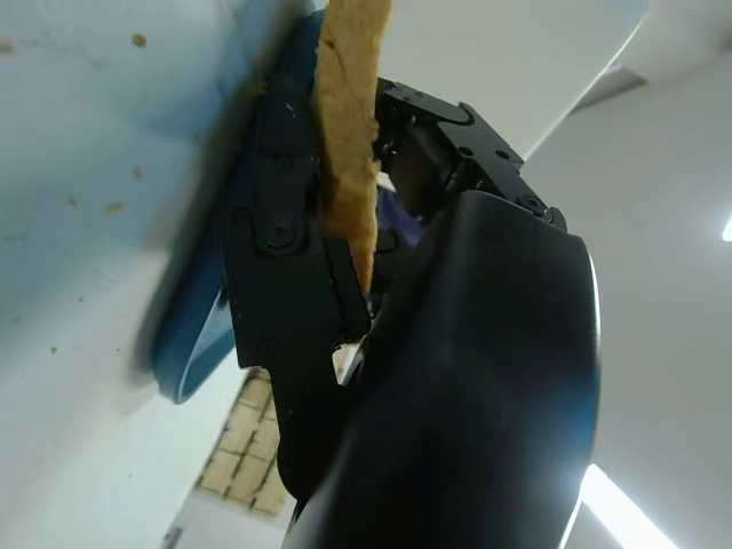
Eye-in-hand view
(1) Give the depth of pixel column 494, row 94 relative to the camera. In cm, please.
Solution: ~26.3cm
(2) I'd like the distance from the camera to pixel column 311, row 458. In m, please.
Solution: ~0.069m
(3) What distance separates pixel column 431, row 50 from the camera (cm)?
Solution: ~25.2cm
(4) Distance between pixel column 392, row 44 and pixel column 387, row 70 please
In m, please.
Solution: ~0.018m
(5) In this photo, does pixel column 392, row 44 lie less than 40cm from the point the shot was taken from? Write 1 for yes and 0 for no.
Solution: 1
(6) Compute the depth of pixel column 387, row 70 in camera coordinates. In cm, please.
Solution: ~26.7cm
